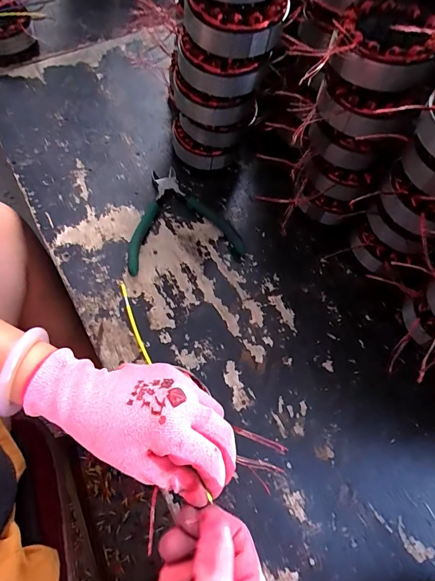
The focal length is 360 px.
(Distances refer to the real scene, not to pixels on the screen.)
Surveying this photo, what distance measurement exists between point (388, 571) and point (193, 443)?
8.10 inches

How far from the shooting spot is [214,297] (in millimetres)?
393

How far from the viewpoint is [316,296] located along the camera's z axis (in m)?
0.405

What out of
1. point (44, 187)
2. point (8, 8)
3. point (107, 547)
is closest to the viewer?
point (44, 187)

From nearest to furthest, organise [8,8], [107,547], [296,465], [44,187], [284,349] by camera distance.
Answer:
[296,465], [284,349], [44,187], [8,8], [107,547]

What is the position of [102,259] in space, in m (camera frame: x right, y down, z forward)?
(-0.128, -0.034, 0.395)

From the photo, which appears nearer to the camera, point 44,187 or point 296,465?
point 296,465

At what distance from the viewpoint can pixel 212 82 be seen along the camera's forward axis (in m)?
0.342

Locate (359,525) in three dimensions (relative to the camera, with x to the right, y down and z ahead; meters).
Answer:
(0.119, 0.198, 0.314)

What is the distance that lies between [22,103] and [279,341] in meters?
0.470

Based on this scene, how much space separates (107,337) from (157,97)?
34.5cm

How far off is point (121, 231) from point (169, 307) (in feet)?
0.362

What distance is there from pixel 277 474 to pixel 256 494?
0.080ft

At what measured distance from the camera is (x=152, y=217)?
42.6cm

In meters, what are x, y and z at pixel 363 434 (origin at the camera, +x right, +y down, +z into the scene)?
(0.134, 0.133, 0.346)

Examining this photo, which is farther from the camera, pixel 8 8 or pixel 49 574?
pixel 8 8

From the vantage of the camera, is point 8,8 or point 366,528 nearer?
point 366,528

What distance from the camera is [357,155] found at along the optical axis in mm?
362

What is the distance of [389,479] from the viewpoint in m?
0.331

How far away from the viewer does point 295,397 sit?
1.163ft

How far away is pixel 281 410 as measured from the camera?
34.7 centimetres

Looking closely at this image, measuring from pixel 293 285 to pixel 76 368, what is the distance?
24.5 centimetres

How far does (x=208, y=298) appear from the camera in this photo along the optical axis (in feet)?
1.283
